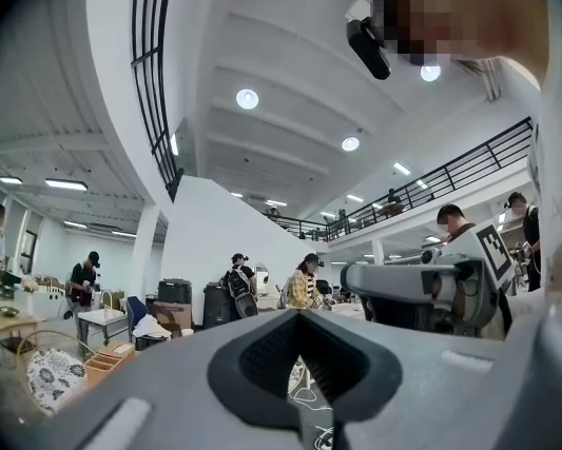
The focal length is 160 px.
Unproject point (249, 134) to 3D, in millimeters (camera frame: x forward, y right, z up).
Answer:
(5520, -1218, 3385)

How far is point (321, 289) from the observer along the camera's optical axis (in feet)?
10.122

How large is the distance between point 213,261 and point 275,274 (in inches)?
60.83

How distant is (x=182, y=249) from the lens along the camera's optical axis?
3262 millimetres

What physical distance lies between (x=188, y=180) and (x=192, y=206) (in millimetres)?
754

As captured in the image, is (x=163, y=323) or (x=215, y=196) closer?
(x=163, y=323)

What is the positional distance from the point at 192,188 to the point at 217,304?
9.464 ft

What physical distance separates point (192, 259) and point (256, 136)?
15.803 ft

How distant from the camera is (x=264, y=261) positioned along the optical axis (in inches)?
155.26

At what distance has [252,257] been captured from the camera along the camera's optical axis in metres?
3.858

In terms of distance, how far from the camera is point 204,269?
329.6 cm

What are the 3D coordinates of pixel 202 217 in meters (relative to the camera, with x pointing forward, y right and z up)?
(3.680, -1.879, 0.185)

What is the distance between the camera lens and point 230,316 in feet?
8.411

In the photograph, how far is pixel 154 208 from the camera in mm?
2580

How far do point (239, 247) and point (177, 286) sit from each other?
5.532ft

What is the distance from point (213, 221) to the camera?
3753 millimetres

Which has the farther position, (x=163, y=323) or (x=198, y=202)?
(x=198, y=202)

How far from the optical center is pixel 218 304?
254.5 cm

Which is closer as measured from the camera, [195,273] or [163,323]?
[163,323]

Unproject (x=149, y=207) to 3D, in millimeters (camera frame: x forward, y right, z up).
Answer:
(2514, -2425, 345)

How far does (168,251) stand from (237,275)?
184.5 cm
